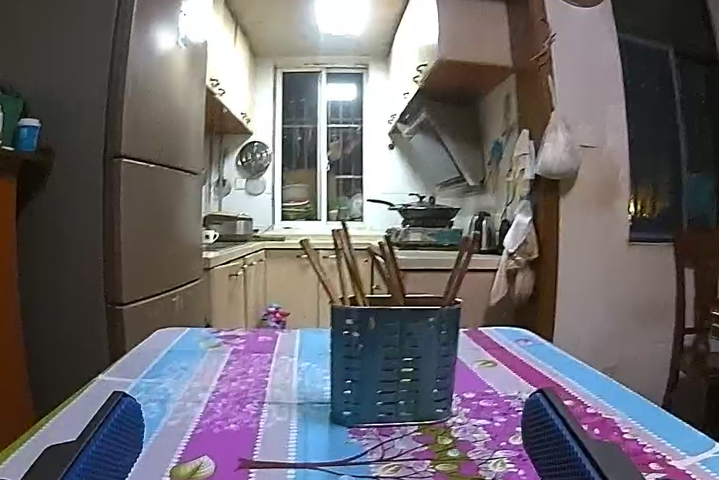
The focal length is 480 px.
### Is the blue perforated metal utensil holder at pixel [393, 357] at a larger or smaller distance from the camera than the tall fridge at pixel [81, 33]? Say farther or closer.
Closer.

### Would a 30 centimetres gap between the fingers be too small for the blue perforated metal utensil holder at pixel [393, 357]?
No.

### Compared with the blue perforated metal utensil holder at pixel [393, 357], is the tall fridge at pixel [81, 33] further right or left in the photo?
Left.

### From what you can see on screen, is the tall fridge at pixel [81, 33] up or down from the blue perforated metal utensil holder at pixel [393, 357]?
Up.

